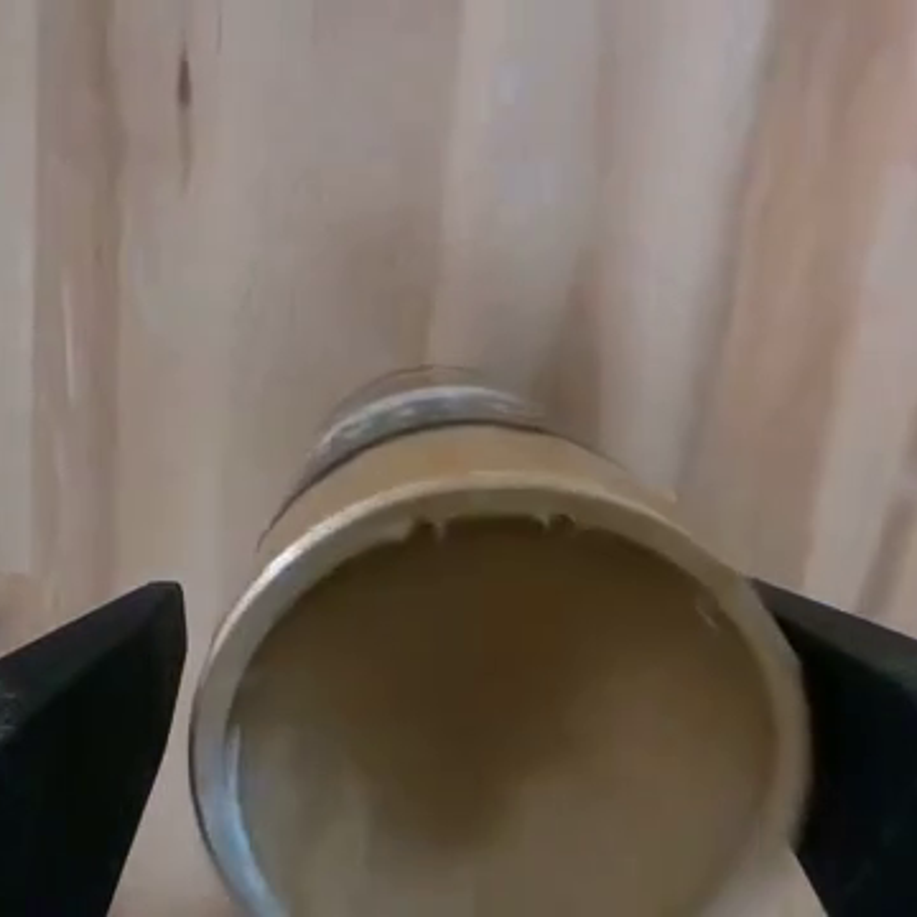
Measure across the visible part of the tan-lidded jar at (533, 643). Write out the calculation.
Real size ≈ 5.3 cm
Endpoints: (215, 643), (785, 643)
Size in pixels = 785 − 215 = 570 px
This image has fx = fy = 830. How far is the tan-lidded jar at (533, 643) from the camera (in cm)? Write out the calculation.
Depth = focal length × real size / size in pixels = 830 × 5.3 / 570 = 7.7 cm
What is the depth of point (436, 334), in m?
0.179
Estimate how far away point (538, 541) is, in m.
0.076
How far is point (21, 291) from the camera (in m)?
0.180
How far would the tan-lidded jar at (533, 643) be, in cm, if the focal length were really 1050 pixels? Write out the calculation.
Depth = focal length × real size / size in pixels = 1050 × 5.3 / 570 = 9.8 cm
